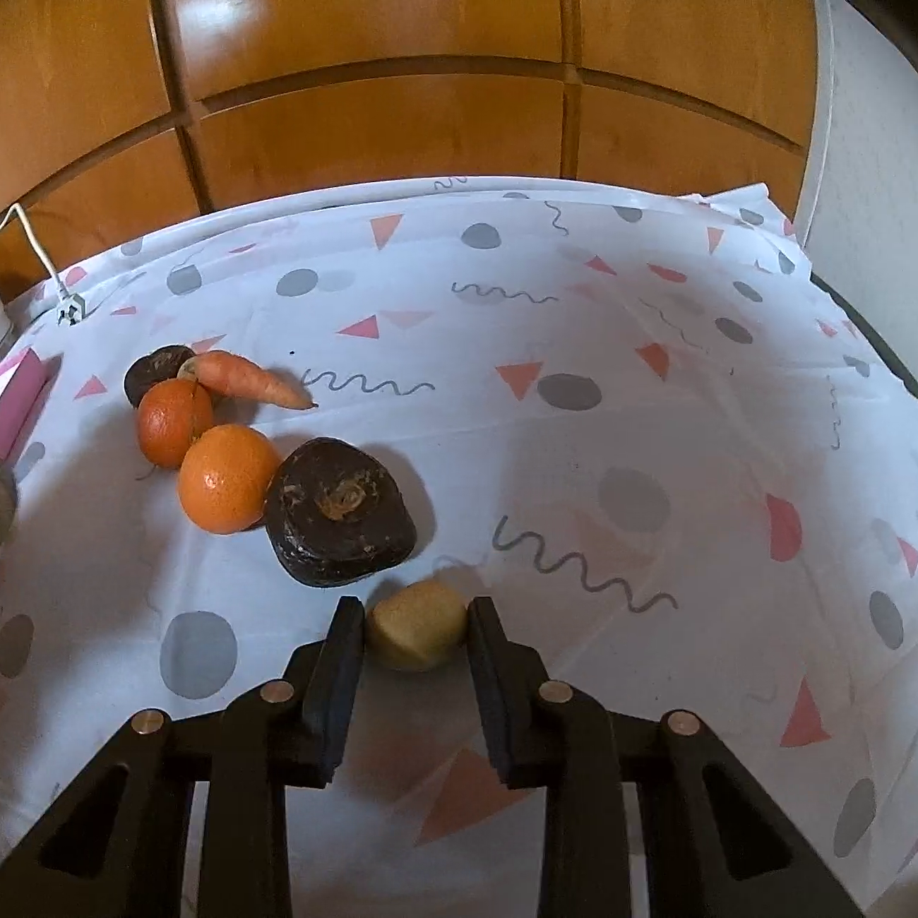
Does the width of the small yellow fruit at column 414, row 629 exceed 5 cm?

No

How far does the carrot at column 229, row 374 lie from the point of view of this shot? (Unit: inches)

6.9 in

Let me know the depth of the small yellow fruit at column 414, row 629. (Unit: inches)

4.3 in

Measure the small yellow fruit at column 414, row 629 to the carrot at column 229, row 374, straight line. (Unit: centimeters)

13.7 cm

